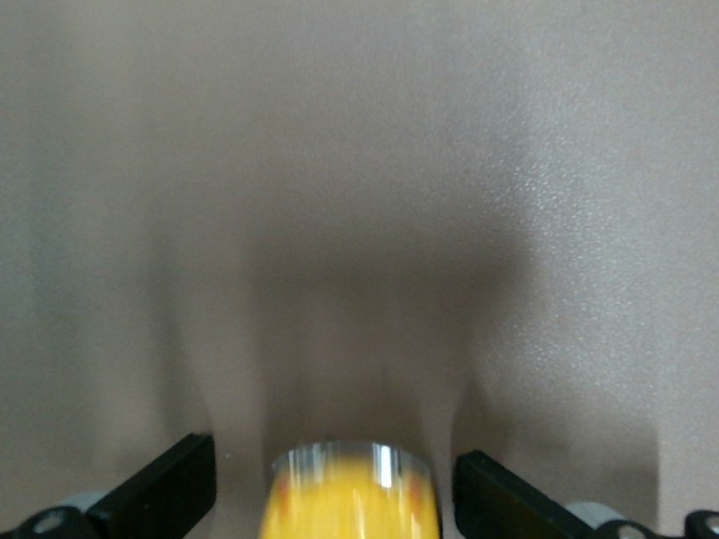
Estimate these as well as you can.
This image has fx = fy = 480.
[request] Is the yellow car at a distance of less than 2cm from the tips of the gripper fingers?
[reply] nope
